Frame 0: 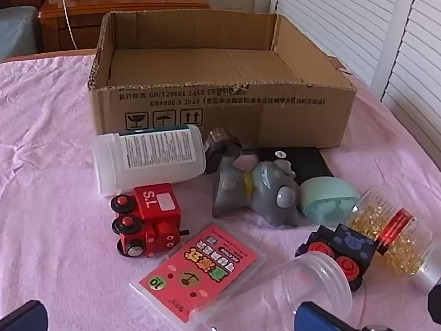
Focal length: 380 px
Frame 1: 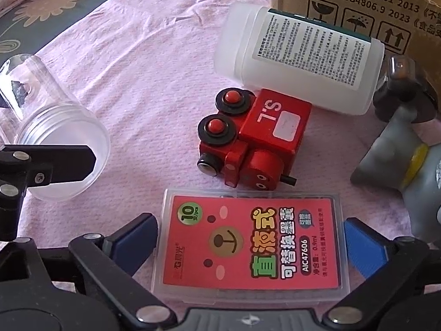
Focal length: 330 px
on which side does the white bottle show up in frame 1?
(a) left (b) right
b
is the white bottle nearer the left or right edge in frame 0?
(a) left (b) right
a
